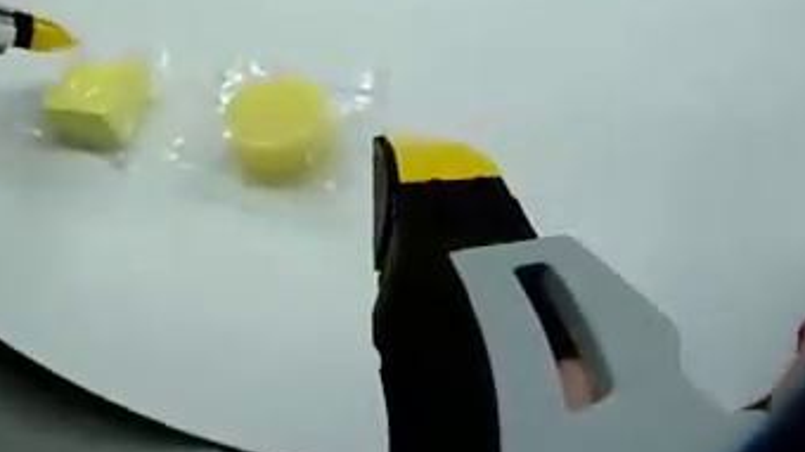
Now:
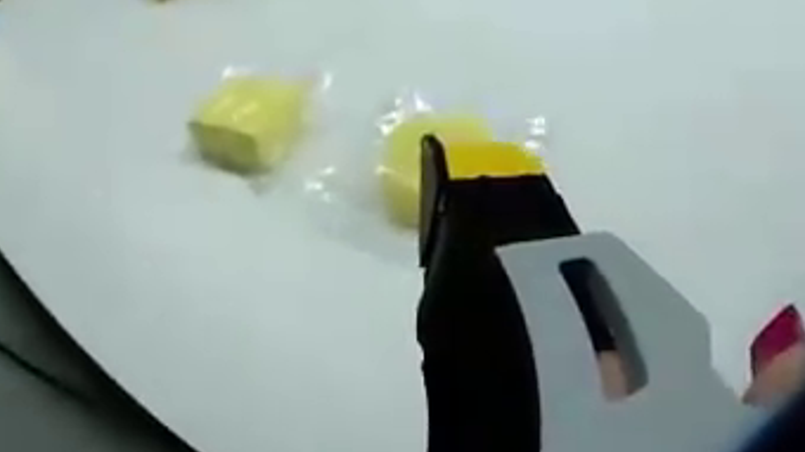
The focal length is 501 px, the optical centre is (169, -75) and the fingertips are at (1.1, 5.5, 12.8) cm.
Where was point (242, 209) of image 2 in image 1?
[106, 184]
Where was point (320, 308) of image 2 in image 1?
[201, 267]
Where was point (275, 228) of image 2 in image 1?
[140, 199]
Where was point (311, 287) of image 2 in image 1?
[187, 249]
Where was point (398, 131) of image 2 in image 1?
[237, 97]
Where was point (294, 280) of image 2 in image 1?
[170, 244]
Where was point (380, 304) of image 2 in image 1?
[253, 256]
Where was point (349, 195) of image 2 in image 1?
[203, 161]
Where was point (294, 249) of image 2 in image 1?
[162, 217]
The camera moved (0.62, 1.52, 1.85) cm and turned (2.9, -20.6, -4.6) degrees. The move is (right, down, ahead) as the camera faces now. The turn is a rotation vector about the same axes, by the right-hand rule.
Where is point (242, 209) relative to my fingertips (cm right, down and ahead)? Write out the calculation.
Same point in image 1: (106, 184)
Lens distortion: too large to triangulate
Depth ≈ 33.5 cm
Right of the camera ≈ 5.6 cm
Down from the camera ≈ 21.7 cm
From the fingertips = (right, down, depth) - fingertips = (5.6, 21.7, 33.5) - (1.1, 5.5, 12.8) = (4.5, 16.2, 20.7) cm
Between the fingers? no
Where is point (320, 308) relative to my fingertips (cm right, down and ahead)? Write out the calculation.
Same point in image 1: (201, 267)
Lens distortion: too large to triangulate
Depth ≈ 22.1 cm
Right of the camera ≈ 8.9 cm
Down from the camera ≈ 22.7 cm
From the fingertips = (right, down, depth) - fingertips = (8.9, 22.7, 22.1) - (1.1, 5.5, 12.8) = (7.8, 17.2, 9.3) cm
Between the fingers? no
